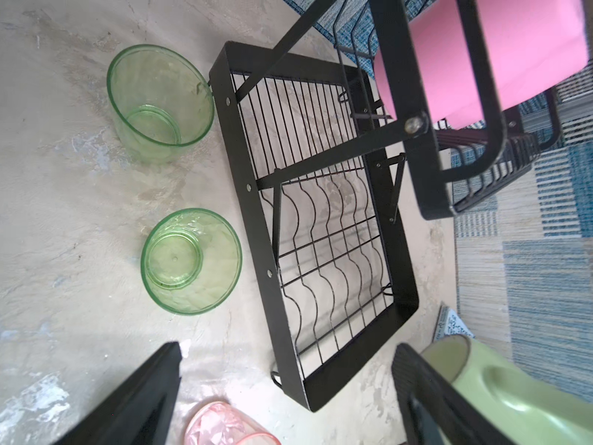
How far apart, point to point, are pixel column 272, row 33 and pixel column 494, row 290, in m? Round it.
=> Around 0.81m, point to point.
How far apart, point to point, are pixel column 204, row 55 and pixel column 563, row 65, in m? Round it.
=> Around 0.38m, point to point.
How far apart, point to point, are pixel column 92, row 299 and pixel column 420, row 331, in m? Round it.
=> Around 0.59m, point to point.
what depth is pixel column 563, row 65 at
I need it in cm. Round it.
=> Looks like 22cm.
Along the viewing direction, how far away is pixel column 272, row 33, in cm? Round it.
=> Maybe 41cm.
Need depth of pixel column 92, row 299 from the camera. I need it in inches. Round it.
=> Maybe 9in.
